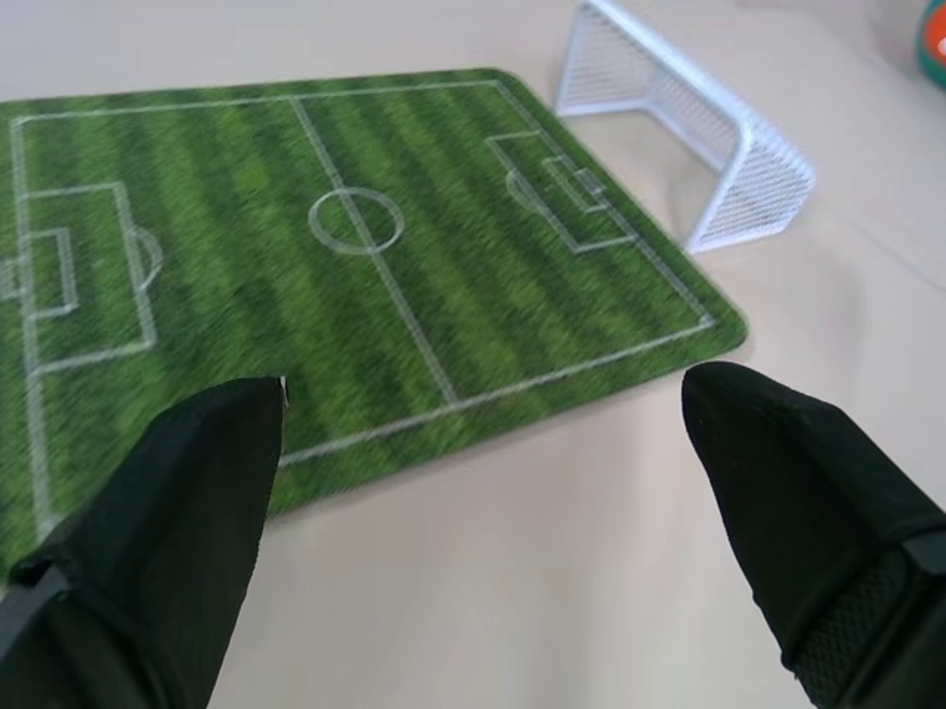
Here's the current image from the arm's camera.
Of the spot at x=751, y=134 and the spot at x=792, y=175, the spot at x=751, y=134 is higher.
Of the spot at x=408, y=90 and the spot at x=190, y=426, the spot at x=190, y=426 is higher.
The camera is 145 millimeters above the work surface.
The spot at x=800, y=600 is 78 millimeters above the work surface.
